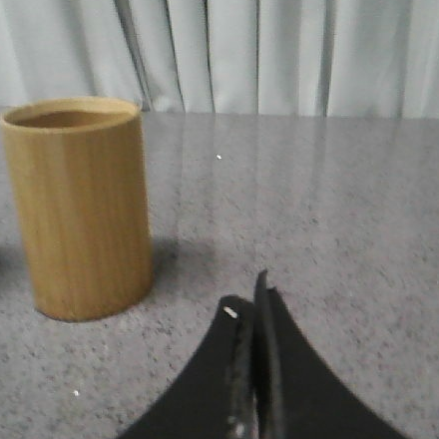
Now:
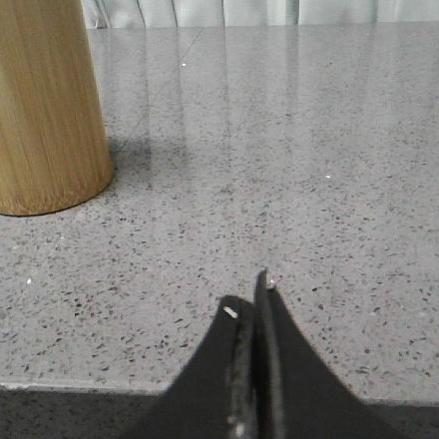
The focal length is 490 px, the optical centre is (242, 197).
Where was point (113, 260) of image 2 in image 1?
[151, 375]
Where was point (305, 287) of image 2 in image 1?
hidden
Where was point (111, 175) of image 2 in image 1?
[150, 280]
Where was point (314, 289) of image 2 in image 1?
hidden
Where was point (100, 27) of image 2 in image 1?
[143, 110]
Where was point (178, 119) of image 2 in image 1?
[212, 219]
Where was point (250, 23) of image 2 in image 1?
[282, 112]
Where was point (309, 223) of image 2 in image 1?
[331, 348]
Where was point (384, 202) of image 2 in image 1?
[402, 328]
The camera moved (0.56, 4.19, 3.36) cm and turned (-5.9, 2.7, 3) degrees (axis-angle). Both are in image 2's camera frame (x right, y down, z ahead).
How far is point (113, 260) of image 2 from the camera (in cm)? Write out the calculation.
In image 1: (151, 375)
Lens distortion: small
Without the rotation = (151, 375) rotated by (5.9, -2.7, -3) degrees = (138, 326)
Disparity in y = 326 - 260 = 66 px
Pixels from centre = 326 - 197 = 129 px
Depth = (focal length * move down - pixels from centre * move ahead) / disparity = (490 * 4.19 - 129 * 3.36) / 66 = (2053.1 - 433.44) / 66 = 1619.66 / 66 = 24.5 cm
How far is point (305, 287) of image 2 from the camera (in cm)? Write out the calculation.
In image 1: hidden, so can't triangulate
Estimated depth: about 22.3 cm
